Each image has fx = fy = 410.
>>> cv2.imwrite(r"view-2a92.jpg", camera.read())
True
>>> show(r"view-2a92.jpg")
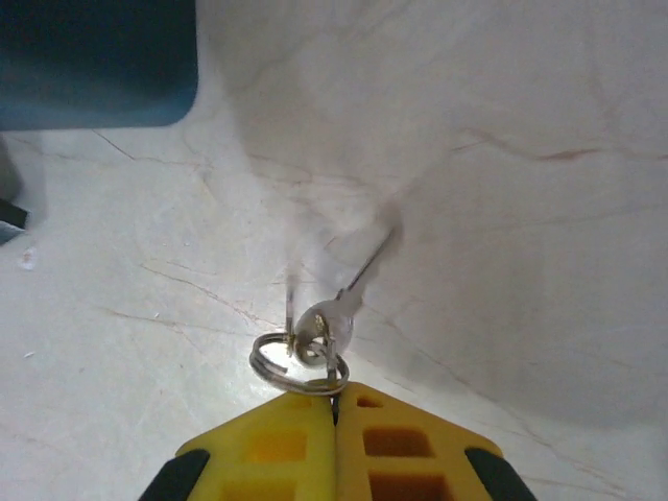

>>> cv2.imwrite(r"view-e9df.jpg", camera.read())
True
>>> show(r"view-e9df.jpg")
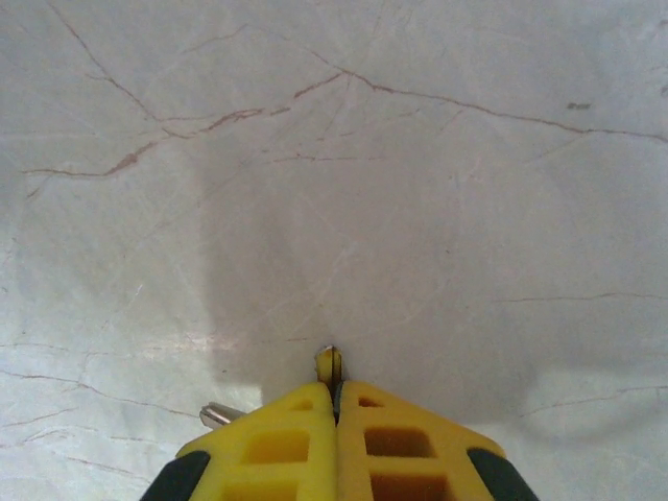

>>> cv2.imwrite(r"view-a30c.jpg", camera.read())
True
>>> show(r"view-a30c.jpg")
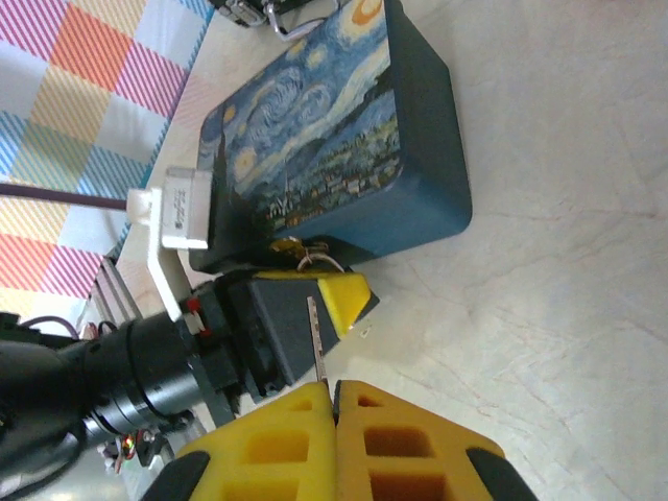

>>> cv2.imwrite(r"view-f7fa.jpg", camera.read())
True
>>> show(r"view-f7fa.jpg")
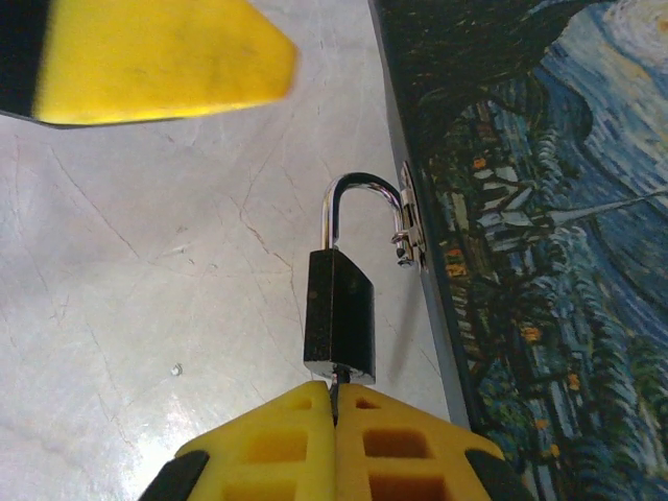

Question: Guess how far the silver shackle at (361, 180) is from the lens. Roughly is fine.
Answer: The silver shackle at (361, 180) sits about 116 mm away.

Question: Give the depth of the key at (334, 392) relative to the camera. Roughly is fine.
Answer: 83 mm.

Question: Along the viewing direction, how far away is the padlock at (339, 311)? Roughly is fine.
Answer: Depth: 91 mm.

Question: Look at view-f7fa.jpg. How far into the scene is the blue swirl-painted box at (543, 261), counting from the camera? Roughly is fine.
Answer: The camera is 77 mm from the blue swirl-painted box at (543, 261).

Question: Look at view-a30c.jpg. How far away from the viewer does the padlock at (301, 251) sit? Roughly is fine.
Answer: Estimated at 238 mm.

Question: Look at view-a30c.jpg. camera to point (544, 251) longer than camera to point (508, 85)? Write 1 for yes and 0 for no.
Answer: 0

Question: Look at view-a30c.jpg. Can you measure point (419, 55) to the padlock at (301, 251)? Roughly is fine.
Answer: Around 126 mm.

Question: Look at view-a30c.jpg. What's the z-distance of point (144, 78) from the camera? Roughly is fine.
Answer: 657 mm from the camera.

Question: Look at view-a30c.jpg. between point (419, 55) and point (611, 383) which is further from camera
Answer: It's point (419, 55).

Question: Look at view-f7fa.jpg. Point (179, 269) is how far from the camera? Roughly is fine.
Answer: 176 mm or so.

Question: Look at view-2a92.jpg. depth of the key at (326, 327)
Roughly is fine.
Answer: It's about 108 mm away.

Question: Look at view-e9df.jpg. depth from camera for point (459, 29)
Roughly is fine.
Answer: I'd say 71 mm.

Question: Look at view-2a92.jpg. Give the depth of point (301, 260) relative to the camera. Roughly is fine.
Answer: 111 mm or so.

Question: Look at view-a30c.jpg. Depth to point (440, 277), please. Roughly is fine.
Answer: I'd say 234 mm.

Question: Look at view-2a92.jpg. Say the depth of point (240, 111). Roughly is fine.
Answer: 107 mm.

